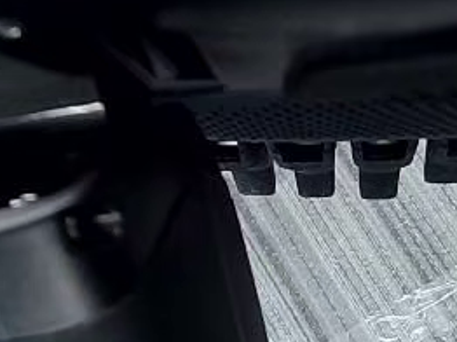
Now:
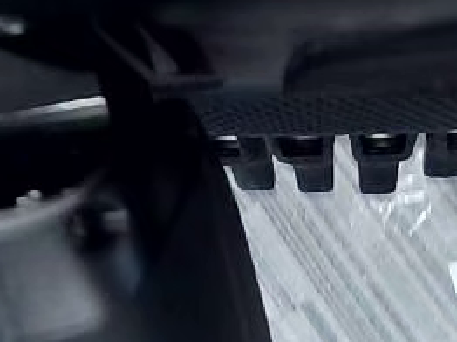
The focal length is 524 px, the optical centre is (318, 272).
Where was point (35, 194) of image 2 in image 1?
on the gripper
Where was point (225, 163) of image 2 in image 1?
on the gripper
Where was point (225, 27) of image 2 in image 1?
on the gripper
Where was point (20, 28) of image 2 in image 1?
on the gripper
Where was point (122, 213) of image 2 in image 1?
on the gripper
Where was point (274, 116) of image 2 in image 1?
on the gripper
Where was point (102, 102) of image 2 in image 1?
on the gripper
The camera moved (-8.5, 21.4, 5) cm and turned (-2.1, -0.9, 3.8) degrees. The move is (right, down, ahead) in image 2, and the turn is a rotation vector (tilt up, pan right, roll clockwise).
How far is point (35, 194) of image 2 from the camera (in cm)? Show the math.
Same point in image 1: it moves with the camera, so can't triangulate
Depth by eye ≈ 4.8 cm
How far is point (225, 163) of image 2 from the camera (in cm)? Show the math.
Same point in image 1: it moves with the camera, so can't triangulate
Depth by eye ≈ 9.9 cm
